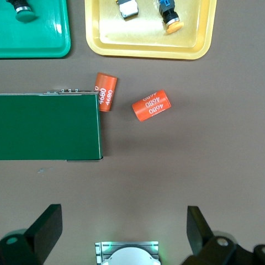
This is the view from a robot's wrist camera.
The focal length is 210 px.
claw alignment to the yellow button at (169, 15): right by 2.9 inches, then up by 10.5 inches
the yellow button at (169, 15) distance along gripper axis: 11.7 inches
